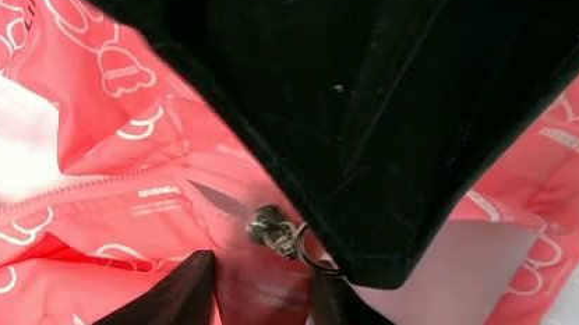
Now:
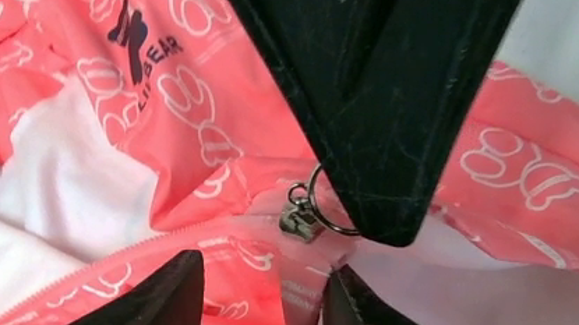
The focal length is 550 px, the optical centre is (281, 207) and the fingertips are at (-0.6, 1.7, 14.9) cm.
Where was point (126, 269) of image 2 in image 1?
[46, 215]
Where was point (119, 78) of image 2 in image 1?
out of view
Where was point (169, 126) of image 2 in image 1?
[63, 50]
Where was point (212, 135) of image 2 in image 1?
[115, 60]
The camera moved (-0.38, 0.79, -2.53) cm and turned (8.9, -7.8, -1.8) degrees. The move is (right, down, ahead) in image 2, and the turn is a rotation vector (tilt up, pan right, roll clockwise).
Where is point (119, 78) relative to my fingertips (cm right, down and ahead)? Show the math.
Same point in image 1: out of view, so can't triangulate
Depth by eye ~ 36.6 cm
Right of the camera = (x - centre x) * depth / focal length = (119 - 281) * 36.6 / 550 = -10.8 cm
Down from the camera = (y - centre y) * depth / focal length = (78 - 207) * 36.6 / 550 = -8.6 cm
From the fingertips = (right, down, depth) - fingertips = (-10.8, -8.6, 36.6) - (-0.6, 1.7, 14.9) = (-10.2, -10.3, 21.7) cm
Would closing now pinch that exact spot? no
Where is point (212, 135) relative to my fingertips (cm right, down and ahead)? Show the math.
Same point in image 1: (115, 60)
Lens distortion: too large to triangulate
Depth by eye ~ 34.3 cm
Right of the camera = (x - centre x) * depth / focal length = (212 - 281) * 34.3 / 550 = -4.3 cm
Down from the camera = (y - centre y) * depth / focal length = (135 - 207) * 34.3 / 550 = -4.5 cm
From the fingertips = (right, down, depth) - fingertips = (-4.3, -4.5, 34.3) - (-0.6, 1.7, 14.9) = (-3.7, -6.2, 19.4) cm
Would closing now pinch that exact spot? no
